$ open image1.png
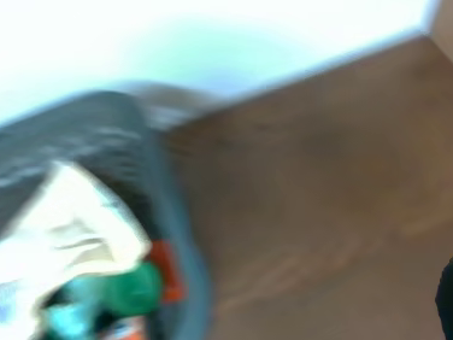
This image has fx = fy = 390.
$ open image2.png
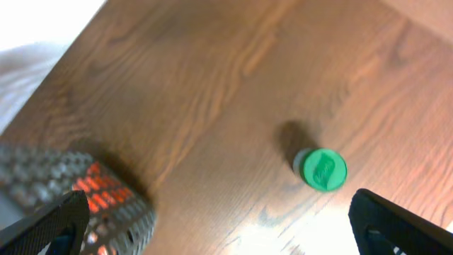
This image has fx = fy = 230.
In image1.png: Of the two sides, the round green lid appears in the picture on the left.
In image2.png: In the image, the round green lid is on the right.
